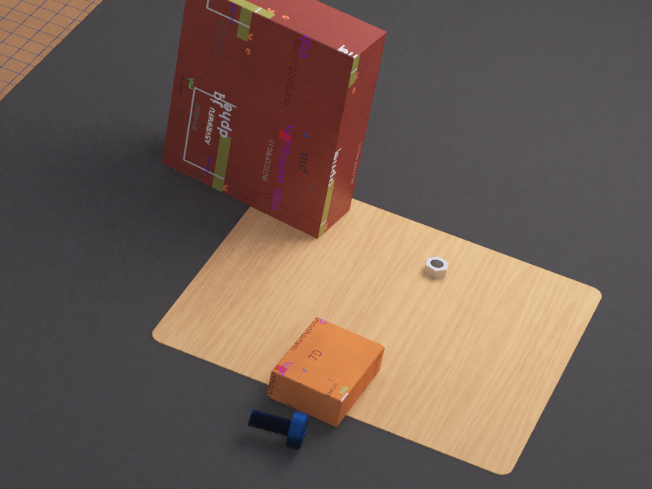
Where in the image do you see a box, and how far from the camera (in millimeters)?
[274, 105], 2065 millimeters

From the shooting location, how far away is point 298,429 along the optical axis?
1865mm

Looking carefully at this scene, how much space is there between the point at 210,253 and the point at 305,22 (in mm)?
224

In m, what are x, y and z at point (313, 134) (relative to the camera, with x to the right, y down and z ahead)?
(-0.011, -0.097, 2.058)

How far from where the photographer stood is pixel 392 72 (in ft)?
7.747

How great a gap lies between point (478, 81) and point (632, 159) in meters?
0.183

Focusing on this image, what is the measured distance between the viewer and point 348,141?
6.799ft

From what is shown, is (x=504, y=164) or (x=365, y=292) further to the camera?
(x=504, y=164)

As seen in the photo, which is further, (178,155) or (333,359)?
(178,155)

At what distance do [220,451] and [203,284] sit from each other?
21.4cm

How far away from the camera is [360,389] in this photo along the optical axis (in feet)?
6.365

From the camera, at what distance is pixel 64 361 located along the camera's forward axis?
75.76 inches

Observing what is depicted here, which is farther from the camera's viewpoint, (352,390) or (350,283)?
(350,283)

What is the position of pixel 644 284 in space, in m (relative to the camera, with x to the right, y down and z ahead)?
(0.295, 0.037, 2.142)

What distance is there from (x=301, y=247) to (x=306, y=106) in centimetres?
13.6

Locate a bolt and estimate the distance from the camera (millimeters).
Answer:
(282,425), 1875 millimeters

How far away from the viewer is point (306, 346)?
1943mm

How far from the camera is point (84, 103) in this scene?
2.227 m

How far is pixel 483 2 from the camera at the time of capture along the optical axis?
98.49 inches
